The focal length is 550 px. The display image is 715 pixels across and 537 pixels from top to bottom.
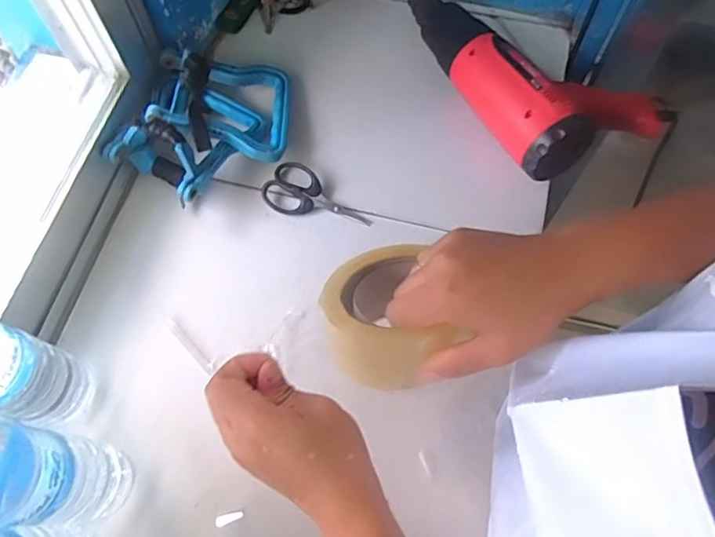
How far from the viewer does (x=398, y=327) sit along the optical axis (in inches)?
13.92

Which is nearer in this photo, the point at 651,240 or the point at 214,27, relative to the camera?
the point at 651,240

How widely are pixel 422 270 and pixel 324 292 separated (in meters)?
0.077

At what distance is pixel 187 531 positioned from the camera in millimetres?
444

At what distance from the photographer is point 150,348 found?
1.653 feet

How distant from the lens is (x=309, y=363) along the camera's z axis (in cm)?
49.1

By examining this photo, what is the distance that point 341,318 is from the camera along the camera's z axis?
0.368 meters

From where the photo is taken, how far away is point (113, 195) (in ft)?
1.791

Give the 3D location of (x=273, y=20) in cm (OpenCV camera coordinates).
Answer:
(-10.0, -29.5, 66.0)

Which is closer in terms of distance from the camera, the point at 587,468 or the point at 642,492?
the point at 642,492

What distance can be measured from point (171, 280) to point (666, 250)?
0.420 metres

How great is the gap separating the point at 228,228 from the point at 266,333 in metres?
0.120

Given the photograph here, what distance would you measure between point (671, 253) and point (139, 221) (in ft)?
1.517

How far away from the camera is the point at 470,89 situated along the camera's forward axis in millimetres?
564

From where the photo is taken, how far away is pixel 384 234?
553 millimetres

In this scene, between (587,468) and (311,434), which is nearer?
(587,468)

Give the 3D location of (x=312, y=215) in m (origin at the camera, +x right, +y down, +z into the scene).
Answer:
(-0.045, -0.053, 0.554)

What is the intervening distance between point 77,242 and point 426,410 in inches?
13.87

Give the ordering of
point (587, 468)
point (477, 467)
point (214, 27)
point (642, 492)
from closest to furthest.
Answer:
point (642, 492)
point (587, 468)
point (477, 467)
point (214, 27)

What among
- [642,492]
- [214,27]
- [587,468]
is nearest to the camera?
[642,492]

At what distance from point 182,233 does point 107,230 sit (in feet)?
0.226

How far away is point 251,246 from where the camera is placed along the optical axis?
553 millimetres

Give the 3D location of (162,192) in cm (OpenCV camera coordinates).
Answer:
(-19.9, -7.7, 56.5)
